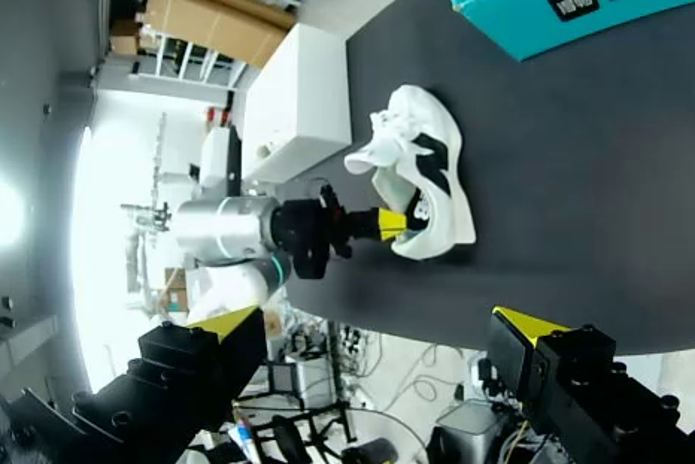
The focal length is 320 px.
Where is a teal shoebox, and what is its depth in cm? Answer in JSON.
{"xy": [545, 5], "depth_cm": 27.1}
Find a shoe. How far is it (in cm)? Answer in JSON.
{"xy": [415, 146], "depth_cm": 43.9}
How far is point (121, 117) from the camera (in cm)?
352.8
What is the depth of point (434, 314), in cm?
49.5
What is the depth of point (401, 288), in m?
0.558
